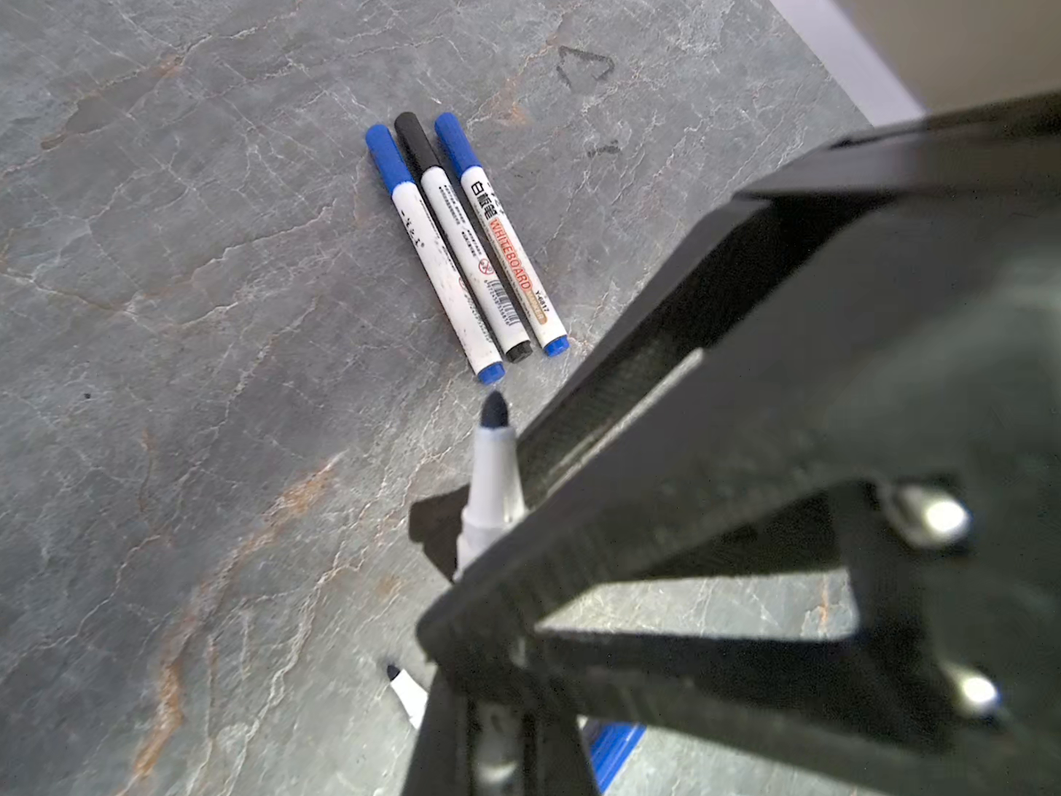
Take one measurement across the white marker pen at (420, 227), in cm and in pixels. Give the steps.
True size ≈ 13.8 cm
Edge pixels: (371, 128), (496, 381)
Apparent size = √((496 - 371)² + (381 - 128)²) = 282 px
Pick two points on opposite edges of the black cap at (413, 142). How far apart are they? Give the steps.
True size ≈ 3.3 cm
Edge pixels: (400, 114), (427, 169)
Apparent size = √((427 - 400)² + (169 - 114)²) = 61 px
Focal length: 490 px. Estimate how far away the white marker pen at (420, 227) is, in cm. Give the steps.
Distance from the camera = focal length · true size / apparent size = 490 · 13.8 / 282 = 24.0 cm
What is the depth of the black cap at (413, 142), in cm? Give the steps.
Distance from the camera = focal length · true size / apparent size = 490 · 3.3 / 61 = 26.5 cm
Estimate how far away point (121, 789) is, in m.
0.163
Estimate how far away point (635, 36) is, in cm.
35.3
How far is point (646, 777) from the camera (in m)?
0.212
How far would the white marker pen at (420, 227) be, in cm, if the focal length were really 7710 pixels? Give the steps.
Distance from the camera = focal length · true size / apparent size = 7710 · 13.8 / 282 = 377.3 cm
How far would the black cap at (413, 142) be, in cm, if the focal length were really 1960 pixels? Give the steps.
Distance from the camera = focal length · true size / apparent size = 1960 · 3.3 / 61 = 106.0 cm
